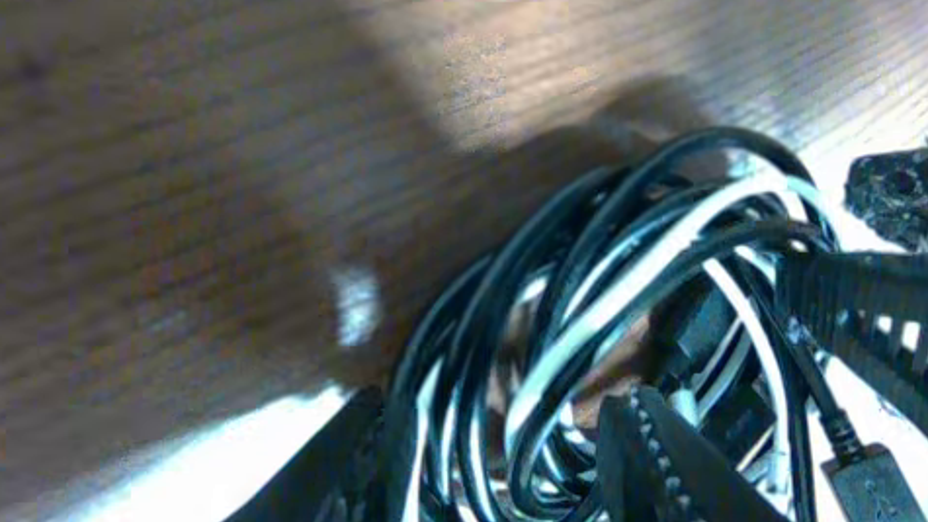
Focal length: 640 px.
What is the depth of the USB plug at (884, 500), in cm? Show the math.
Physical size ≈ 1.4 cm
Edge pixels: (847, 519), (910, 488)
Size in pixels = √((910 − 847)² + (519 − 488)²) = 70 px
Distance = focal length × physical size / size in pixels = 640 × 1.4 / 70 = 12.8 cm
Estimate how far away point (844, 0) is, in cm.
17.1
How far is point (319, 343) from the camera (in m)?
0.103
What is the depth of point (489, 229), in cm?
11.8
